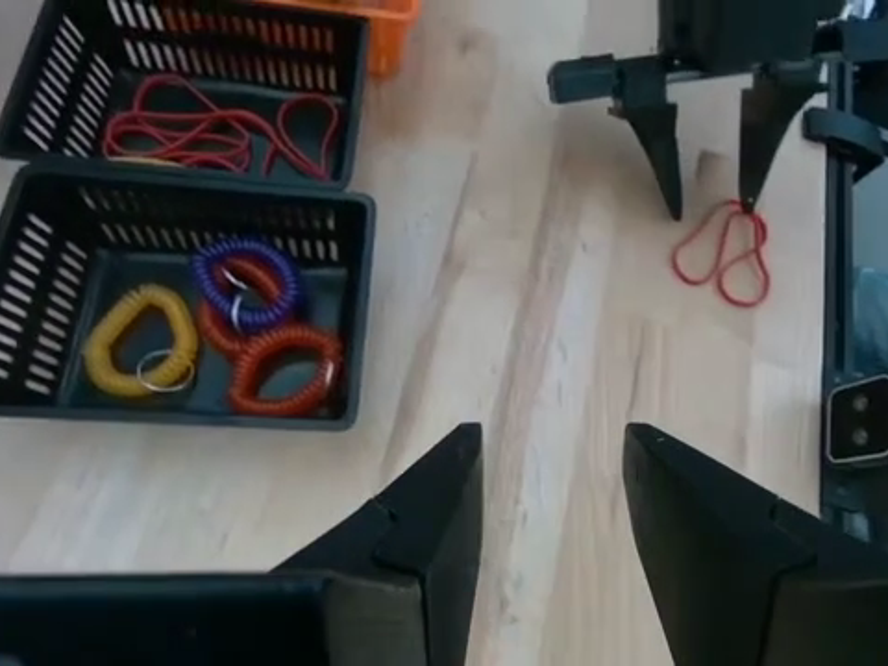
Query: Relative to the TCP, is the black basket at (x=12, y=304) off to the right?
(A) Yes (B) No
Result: B
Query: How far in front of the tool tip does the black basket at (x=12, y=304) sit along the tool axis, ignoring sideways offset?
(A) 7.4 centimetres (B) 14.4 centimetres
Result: B
